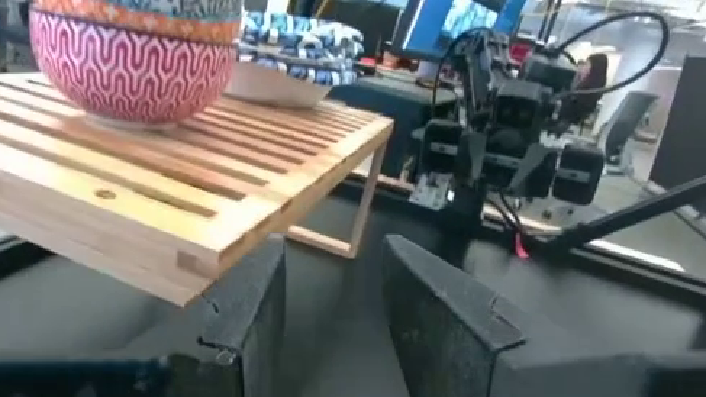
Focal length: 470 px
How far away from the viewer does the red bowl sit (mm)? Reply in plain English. The depth is 247 mm.
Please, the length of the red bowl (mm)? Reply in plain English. That's around 103 mm.
